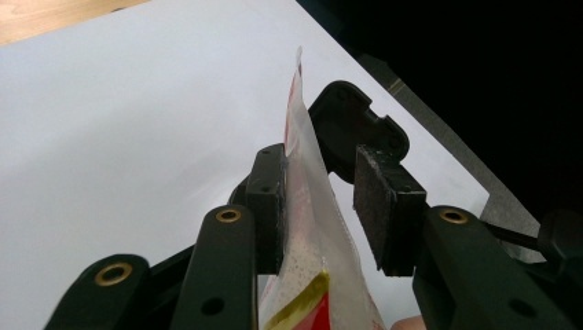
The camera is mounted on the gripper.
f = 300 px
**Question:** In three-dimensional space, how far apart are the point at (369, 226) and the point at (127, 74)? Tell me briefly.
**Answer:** Around 32.0 centimetres.

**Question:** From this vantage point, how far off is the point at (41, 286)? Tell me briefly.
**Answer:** Its depth is about 22.1 centimetres.

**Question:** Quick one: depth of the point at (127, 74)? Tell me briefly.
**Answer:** About 31.5 centimetres.

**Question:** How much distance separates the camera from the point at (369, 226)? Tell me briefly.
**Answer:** About 9.3 centimetres.

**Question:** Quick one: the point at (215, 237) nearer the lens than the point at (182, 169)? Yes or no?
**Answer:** yes

